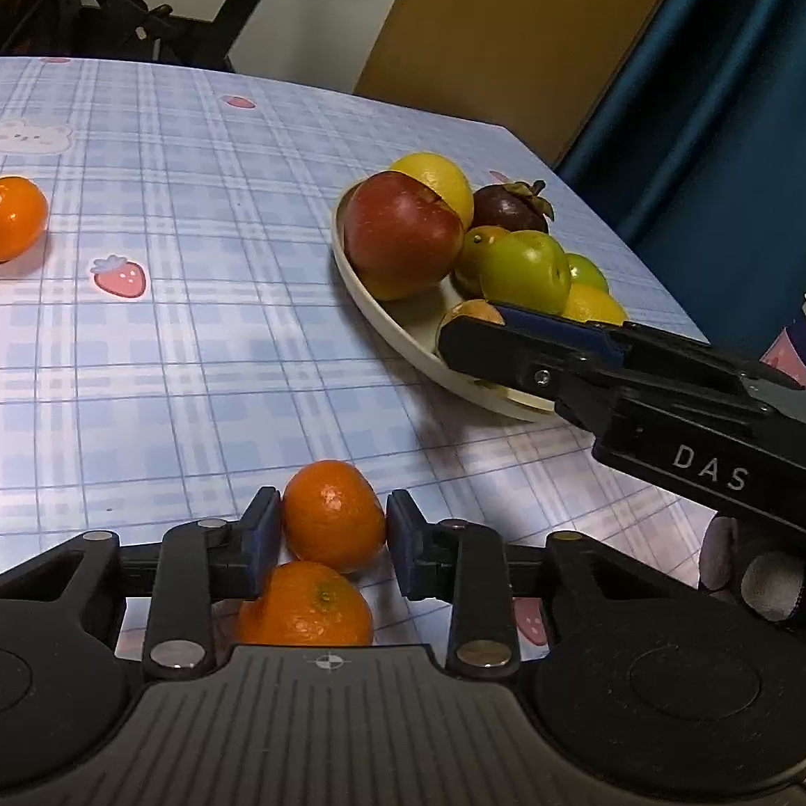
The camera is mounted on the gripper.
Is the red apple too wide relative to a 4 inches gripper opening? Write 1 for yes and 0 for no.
0
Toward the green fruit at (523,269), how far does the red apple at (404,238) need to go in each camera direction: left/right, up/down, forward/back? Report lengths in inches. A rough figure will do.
Right: 2 inches, down: 0 inches, forward: 0 inches.
